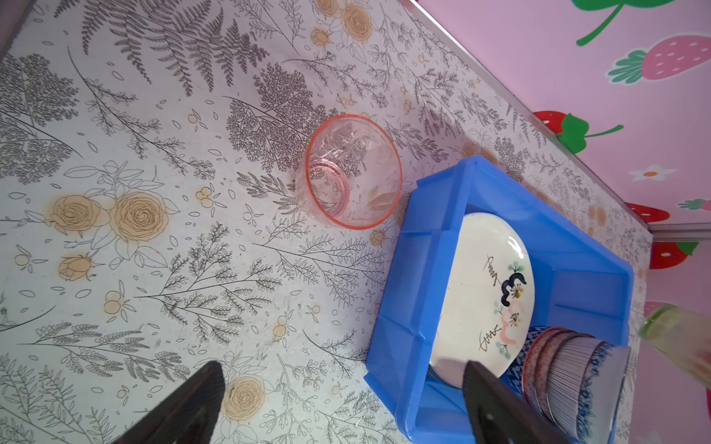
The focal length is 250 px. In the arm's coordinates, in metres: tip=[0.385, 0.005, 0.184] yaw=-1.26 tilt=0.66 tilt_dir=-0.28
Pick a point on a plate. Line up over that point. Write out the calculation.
Plate: pixel (480, 292)
Going straight down, the gripper lands at: (274, 297)
Error right in the picture ≈ 0.258 m
Error up in the picture ≈ -0.009 m, ignoring height (the point only appears above the landing spot because of the viewpoint)
Picture right, in the arm's axes = (cos(yaw), sin(yaw)) = (cos(-1.26), sin(-1.26)) = (0.306, -0.952)
Picture up, in the arm's axes = (-sin(yaw), cos(yaw)) = (0.952, 0.306)
Move = error right × picture right + error up × picture up = 0.258 × (0.306, -0.952) + (-0.009) × (0.952, 0.306) = (0.070, -0.248) m
Target = tip + move = (0.385, 0.005) + (0.070, -0.248) = (0.455, -0.243) m
Distance to move = √(0.070² + (-0.248)²) = 0.258 m
Lined up before moving (within 0.02 m)? 0.258 ≥ 0.02, so no
